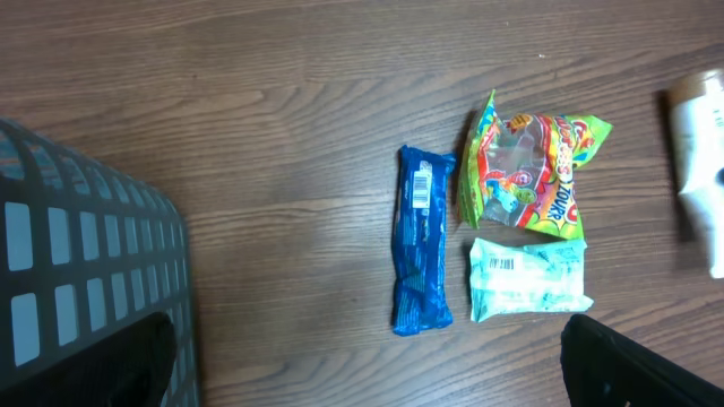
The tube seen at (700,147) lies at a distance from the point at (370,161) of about 33.5 centimeters.
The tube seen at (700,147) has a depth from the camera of 36.8 centimeters.
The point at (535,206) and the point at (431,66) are 18.5 centimeters apart.
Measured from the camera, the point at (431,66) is 40.0 centimeters away.
